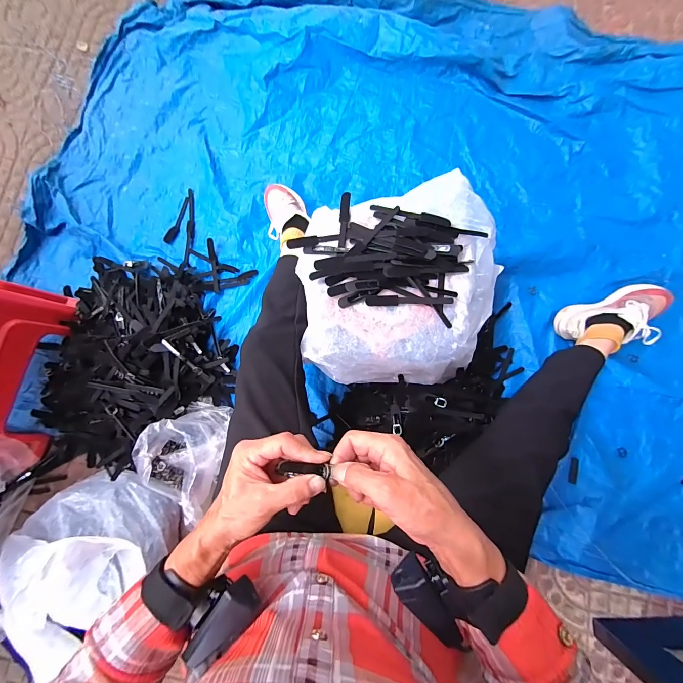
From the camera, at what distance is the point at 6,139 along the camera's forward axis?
38.70 inches

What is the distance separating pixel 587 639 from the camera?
0.70 metres

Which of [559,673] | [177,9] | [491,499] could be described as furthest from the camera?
[177,9]

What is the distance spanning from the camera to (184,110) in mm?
970

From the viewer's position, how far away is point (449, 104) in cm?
94.5

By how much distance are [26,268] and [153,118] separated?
1.802 feet

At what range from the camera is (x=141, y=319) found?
74.5 centimetres

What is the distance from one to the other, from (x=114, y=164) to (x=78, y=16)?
1.954 ft

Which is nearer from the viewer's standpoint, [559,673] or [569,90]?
[559,673]

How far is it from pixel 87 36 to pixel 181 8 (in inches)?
13.24

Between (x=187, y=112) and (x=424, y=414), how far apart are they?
107.8 cm

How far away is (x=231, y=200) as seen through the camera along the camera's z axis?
0.89 metres

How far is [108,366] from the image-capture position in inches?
28.06

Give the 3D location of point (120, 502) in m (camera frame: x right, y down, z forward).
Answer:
(-0.463, 0.338, 0.687)

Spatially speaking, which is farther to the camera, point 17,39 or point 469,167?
point 17,39

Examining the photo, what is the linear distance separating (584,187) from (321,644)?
112.2 cm

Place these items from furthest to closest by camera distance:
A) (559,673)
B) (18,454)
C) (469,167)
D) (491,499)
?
(469,167) → (18,454) → (491,499) → (559,673)

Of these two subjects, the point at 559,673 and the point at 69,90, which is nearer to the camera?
the point at 559,673

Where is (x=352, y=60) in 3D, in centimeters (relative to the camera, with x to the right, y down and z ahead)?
(3.1, -80.9, 94.4)

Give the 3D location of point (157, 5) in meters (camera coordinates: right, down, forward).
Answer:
(-0.562, -1.026, 1.001)

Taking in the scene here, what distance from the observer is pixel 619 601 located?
0.72 metres

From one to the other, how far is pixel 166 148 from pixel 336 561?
1098 millimetres

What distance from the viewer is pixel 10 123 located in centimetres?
98.9
